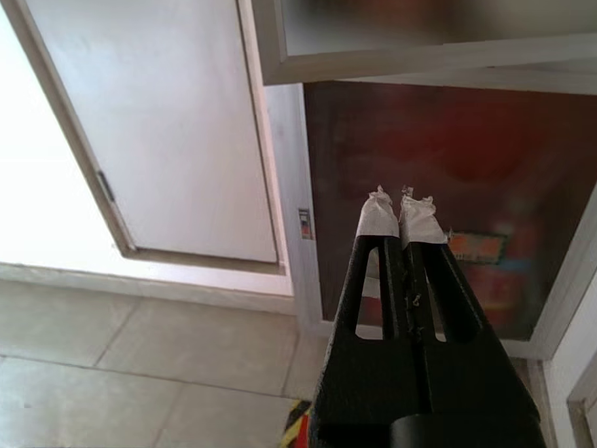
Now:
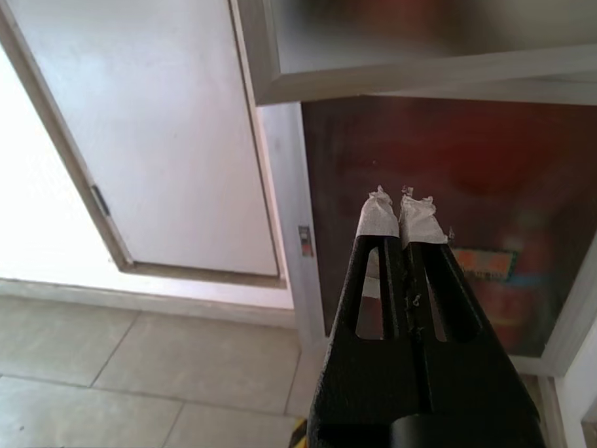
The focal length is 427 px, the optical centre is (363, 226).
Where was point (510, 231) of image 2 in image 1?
[501, 216]
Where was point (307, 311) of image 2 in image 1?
[305, 296]
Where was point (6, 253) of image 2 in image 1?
[12, 238]
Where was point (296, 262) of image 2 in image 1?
[296, 248]
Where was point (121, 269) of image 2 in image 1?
[124, 254]
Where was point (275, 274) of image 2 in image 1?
[275, 261]
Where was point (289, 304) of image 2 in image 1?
[288, 291]
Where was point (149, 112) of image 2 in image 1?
[155, 100]
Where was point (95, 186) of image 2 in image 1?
[100, 172]
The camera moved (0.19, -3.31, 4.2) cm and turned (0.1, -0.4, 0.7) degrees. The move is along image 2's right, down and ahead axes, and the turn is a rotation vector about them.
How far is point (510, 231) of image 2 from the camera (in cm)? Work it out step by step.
Match in image 1: (501, 216)
Lens distortion: small
Without the rotation = (501, 216) rotated by (-0.1, 0.4, -0.7) degrees = (504, 215)
Disparity in y = 215 − 231 = -16 px
Pixels from centre = 215 − 226 = -11 px
Depth = (focal length × move down − pixels from centre × move ahead) ÷ disparity = (427 × (-3.31) − (-11) × 4.2) ÷ (-16) = (-1413.37 − (-46.2)) ÷ (-16) = -1367.17 ÷ (-16) = 85.4 cm
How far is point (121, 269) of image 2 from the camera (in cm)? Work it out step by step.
Match in image 1: (124, 254)
Lens distortion: small
Without the rotation = (124, 254) rotated by (-0.1, 0.4, -0.7) degrees = (128, 258)
Disparity in y = 258 − 269 = -11 px
Pixels from centre = 258 − 226 = 32 px
Depth = (focal length × move down − pixels from centre × move ahead) ÷ disparity = (427 × (-3.31) − 32 × 4.2) ÷ (-11) = (-1413.37 − 134.4) ÷ (-11) = -1547.77 ÷ (-11) = 140.7 cm
